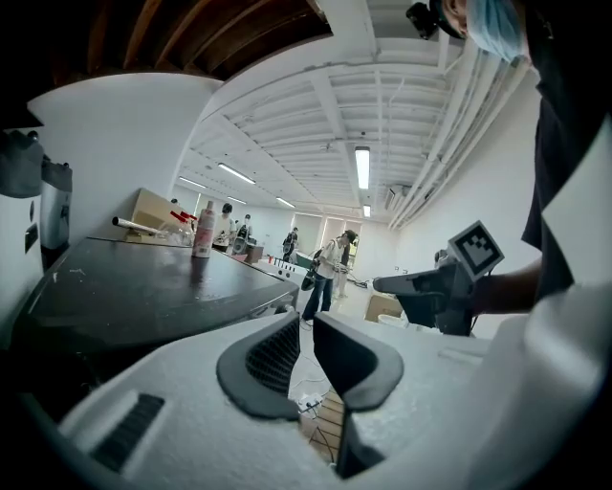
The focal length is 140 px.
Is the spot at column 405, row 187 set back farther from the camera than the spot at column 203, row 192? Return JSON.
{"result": false}
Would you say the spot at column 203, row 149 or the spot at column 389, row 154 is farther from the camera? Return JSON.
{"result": "spot at column 203, row 149"}
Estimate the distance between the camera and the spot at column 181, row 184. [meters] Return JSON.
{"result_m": 3.91}
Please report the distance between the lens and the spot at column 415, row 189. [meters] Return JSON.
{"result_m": 2.03}
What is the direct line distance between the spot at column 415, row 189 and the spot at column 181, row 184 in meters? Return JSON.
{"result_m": 6.63}
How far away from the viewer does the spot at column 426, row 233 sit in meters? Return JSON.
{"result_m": 2.36}
